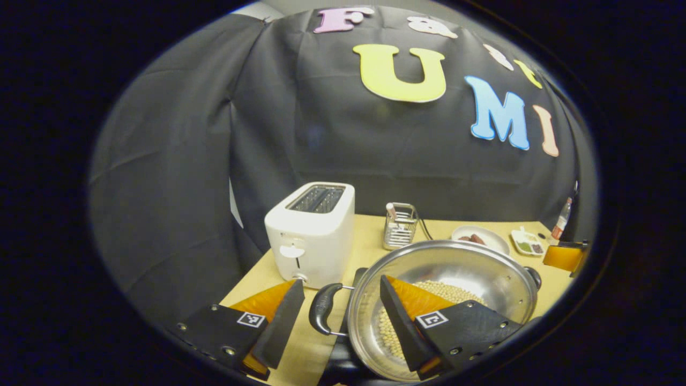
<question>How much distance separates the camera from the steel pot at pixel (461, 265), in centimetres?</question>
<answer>I'd estimate 21.9 centimetres.</answer>
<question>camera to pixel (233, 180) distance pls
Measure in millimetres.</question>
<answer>Close to 634 millimetres.</answer>
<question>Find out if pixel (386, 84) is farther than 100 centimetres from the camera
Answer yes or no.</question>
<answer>no</answer>
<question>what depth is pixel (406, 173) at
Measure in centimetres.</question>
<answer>Close to 57.4 centimetres.</answer>
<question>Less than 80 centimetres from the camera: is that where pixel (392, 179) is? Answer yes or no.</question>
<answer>yes</answer>
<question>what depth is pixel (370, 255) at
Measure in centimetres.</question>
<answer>Its depth is about 40.9 centimetres.</answer>
